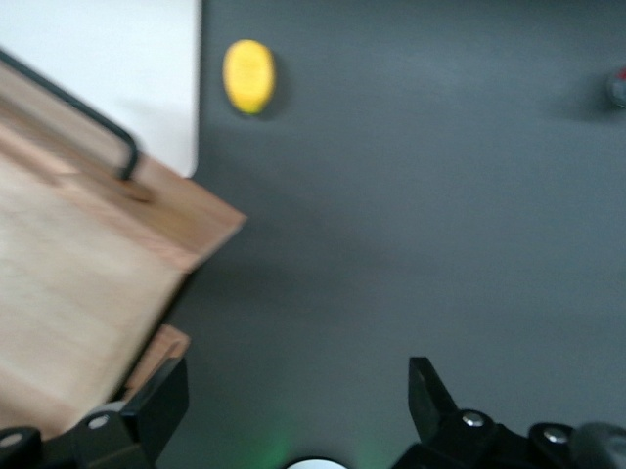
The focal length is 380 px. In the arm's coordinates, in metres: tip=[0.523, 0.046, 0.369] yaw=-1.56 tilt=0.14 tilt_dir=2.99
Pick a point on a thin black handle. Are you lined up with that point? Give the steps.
Thin black handle: at (24, 70)
Going straight down, the gripper lands at: (317, 200)
Offset right in the image ≈ -0.186 m
Offset up in the image ≈ 0.137 m
Image right, in the arm's axes = (cos(yaw), sin(yaw)) = (cos(-1.56), sin(-1.56)) = (0.011, -1.000)
Image up, in the arm's axes = (-sin(yaw), cos(yaw)) = (1.000, 0.011)
Move = offset right · image right + offset up · image up = -0.186 · (0.011, -1.000) + 0.137 · (1.000, 0.011) = (0.135, 0.188) m
Target = tip + move = (0.523, 0.046) + (0.135, 0.188) = (0.658, 0.234) m
Length of the move = √(0.135² + 0.188²) = 0.231 m
Lined up (within 0.02 m)? 0.231 ≥ 0.02, so no
